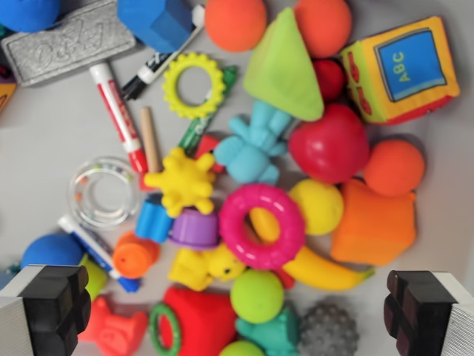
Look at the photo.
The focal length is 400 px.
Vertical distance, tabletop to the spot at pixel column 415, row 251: 1.4 inches
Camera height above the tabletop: 16.4 inches
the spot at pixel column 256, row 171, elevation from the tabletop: 1.2 inches
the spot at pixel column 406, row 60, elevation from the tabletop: 2.6 inches
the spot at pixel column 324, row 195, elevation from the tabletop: 1.6 inches
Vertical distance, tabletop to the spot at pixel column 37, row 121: 0.0 inches
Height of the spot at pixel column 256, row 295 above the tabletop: 1.9 inches
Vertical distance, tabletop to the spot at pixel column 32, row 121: 0.0 inches
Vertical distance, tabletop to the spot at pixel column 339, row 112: 2.0 inches
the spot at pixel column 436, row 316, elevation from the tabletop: 13.2 inches
